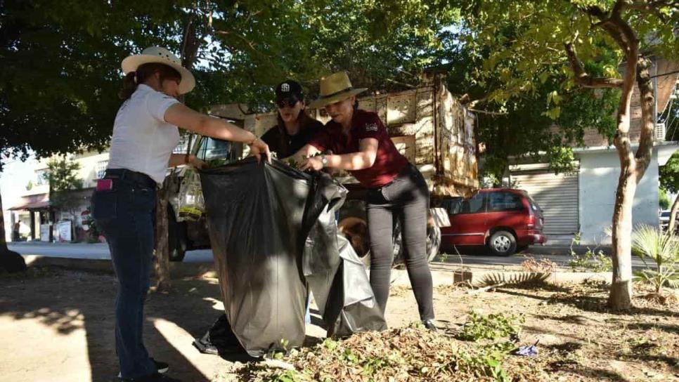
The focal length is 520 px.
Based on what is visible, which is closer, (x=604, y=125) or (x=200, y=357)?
(x=200, y=357)

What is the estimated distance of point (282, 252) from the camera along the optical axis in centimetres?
285

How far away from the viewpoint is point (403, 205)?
3.59 metres

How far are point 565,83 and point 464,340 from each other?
2920 mm

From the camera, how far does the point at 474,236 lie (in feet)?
42.2

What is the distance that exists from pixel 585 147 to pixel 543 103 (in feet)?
18.0

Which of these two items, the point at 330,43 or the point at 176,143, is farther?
the point at 330,43

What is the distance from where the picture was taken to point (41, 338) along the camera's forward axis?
389 centimetres

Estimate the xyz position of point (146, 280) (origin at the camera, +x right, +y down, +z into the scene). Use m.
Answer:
(-1.01, 0.47, 2.72)

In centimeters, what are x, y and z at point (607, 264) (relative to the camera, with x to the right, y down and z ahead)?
(320, 88, 622)

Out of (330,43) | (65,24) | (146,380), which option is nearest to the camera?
(146,380)

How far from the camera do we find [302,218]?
2979mm

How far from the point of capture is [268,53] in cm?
730

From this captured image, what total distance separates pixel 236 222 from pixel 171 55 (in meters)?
0.99

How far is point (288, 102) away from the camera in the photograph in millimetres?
3561

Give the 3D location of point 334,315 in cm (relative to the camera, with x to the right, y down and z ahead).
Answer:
(-3, 71, 297)

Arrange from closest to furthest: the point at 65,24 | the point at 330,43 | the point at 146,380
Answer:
the point at 146,380 → the point at 65,24 → the point at 330,43

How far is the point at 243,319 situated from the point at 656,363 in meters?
2.25

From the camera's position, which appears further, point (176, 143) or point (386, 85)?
point (386, 85)

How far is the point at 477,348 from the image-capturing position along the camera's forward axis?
9.12 ft

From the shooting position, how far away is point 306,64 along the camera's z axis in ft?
27.1

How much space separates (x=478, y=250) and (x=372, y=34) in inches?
337

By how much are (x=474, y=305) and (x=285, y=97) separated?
282 centimetres
